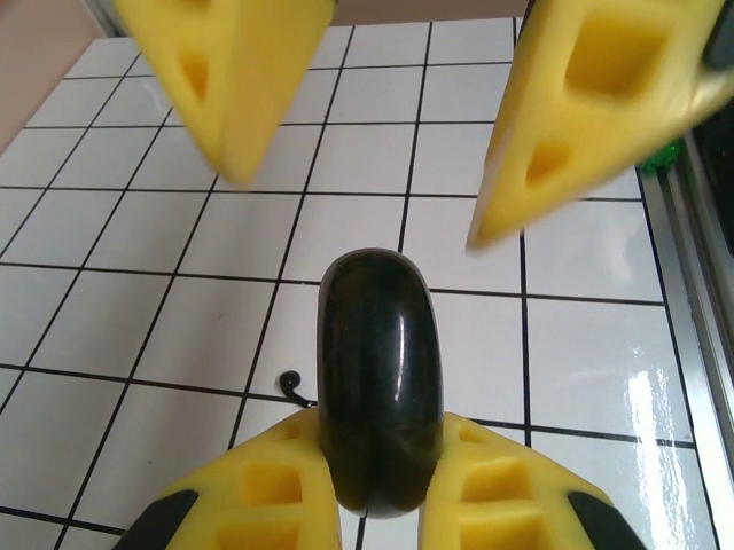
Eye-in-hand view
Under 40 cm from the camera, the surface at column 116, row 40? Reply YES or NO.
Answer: NO.
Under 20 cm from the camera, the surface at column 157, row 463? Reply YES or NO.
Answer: NO.
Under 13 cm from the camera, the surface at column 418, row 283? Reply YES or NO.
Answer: YES.
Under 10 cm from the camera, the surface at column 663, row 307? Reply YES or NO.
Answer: NO.
